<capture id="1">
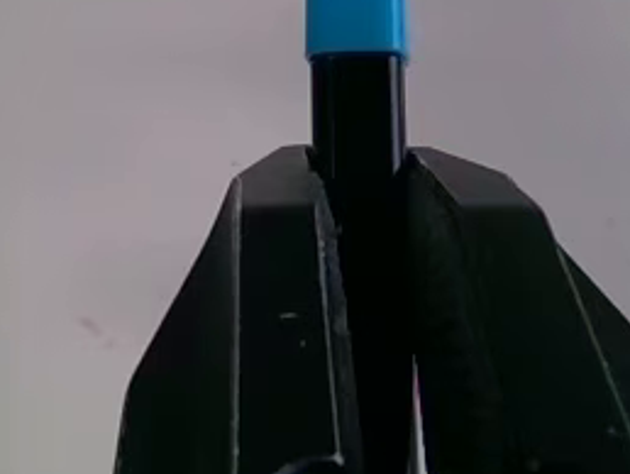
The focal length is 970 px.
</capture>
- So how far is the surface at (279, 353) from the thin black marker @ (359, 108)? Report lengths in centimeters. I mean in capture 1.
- Close to 3.1 cm.
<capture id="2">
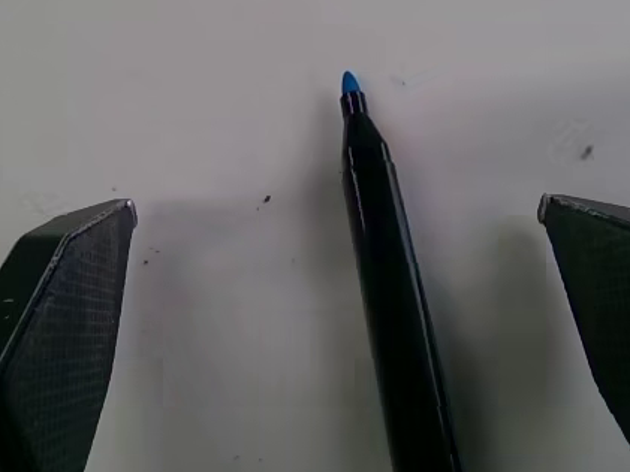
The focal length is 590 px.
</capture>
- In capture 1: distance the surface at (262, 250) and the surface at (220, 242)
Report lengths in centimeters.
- It's about 0.5 cm.
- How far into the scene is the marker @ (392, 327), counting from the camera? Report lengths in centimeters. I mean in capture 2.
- Maybe 9.7 cm.
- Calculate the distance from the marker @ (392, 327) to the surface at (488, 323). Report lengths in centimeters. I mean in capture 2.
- Somewhere around 1.9 cm.
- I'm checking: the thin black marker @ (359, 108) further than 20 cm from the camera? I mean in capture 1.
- no
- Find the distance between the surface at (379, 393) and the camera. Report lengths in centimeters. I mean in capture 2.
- Looks like 9.6 cm.
